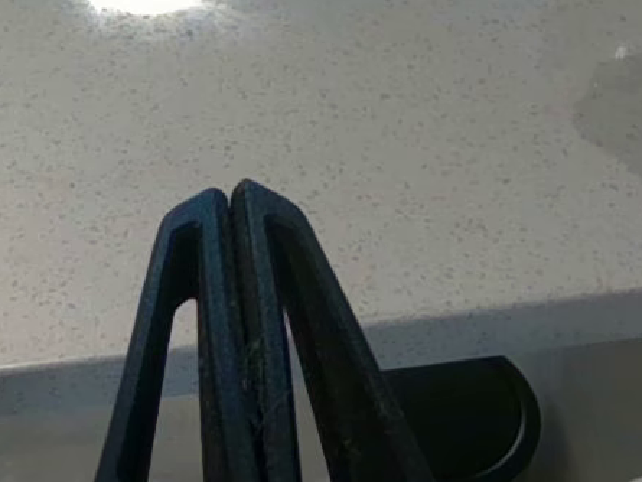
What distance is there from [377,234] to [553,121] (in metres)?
0.13

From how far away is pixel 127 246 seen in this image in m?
0.45

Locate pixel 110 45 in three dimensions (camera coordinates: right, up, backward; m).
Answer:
(-0.129, 0.119, -0.561)

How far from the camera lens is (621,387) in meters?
0.91

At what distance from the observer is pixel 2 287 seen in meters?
0.43

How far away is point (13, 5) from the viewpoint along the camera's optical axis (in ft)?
1.93

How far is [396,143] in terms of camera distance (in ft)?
1.67

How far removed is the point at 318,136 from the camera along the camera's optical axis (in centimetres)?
51.0

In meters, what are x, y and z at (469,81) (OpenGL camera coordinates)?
(0.080, 0.088, -0.543)

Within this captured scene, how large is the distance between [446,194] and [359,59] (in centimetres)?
11.3

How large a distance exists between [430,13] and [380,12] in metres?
0.03

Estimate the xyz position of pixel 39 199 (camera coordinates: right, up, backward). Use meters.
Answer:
(-0.146, 0.021, -0.469)

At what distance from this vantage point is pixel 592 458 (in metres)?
1.00

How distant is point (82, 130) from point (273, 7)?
0.15 meters

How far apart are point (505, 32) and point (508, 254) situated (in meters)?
0.17

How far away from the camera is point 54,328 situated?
0.41 m

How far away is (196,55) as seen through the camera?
554 millimetres
